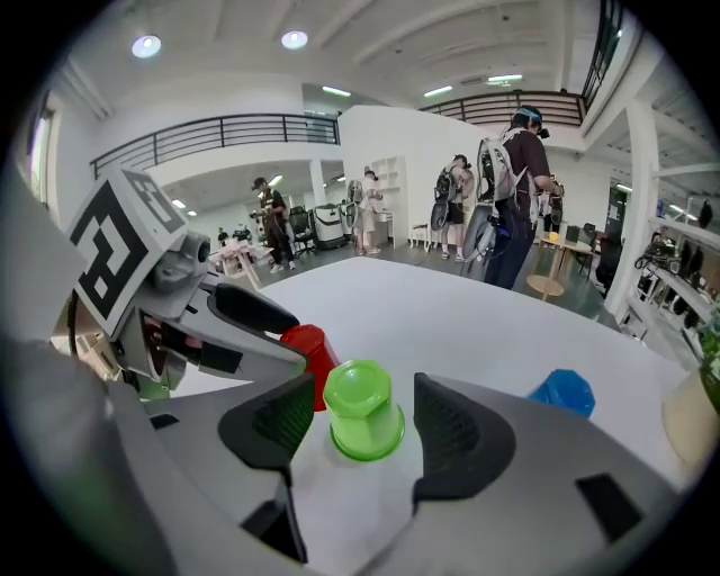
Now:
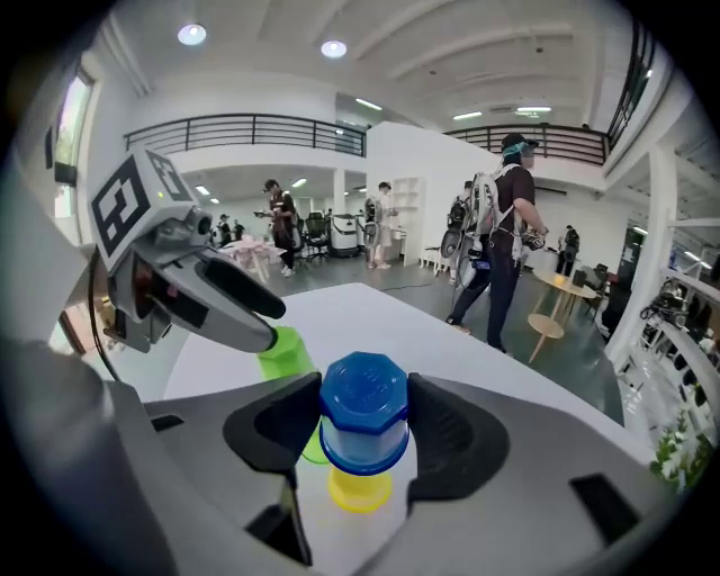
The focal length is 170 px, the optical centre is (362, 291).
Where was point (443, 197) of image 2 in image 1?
[424, 174]
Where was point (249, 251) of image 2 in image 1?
[234, 254]
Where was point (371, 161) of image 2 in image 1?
[346, 147]
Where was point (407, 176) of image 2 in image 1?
[385, 157]
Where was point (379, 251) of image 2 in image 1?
[367, 237]
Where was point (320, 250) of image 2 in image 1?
[306, 245]
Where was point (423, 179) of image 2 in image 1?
[402, 158]
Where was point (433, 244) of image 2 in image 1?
[420, 222]
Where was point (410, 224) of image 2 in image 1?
[394, 205]
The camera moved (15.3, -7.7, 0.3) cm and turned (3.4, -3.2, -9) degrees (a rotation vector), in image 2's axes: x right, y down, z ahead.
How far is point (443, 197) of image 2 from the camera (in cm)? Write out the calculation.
Match in image 1: (424, 174)
Lens distortion: too large to triangulate
Depth by eye ≈ 351.5 cm
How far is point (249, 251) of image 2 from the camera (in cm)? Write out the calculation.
Match in image 1: (234, 254)
Lens distortion: too large to triangulate
Depth by eye ≈ 240.6 cm
